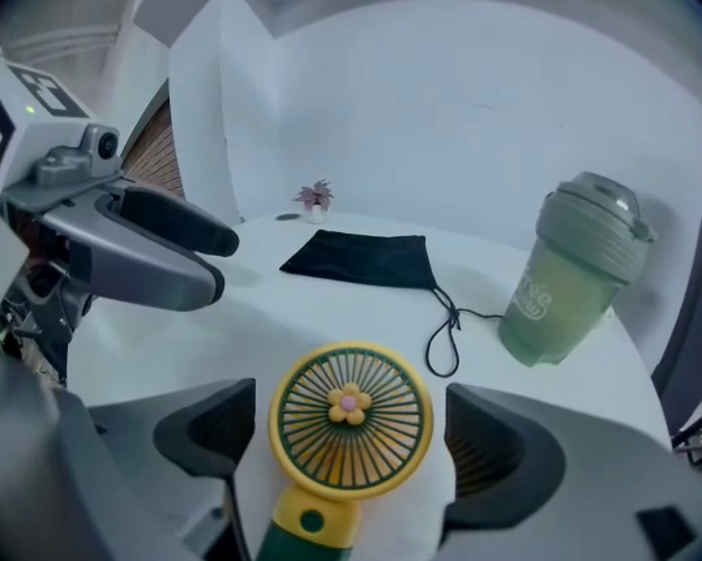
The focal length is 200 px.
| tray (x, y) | not visible |
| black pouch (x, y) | [360, 257] |
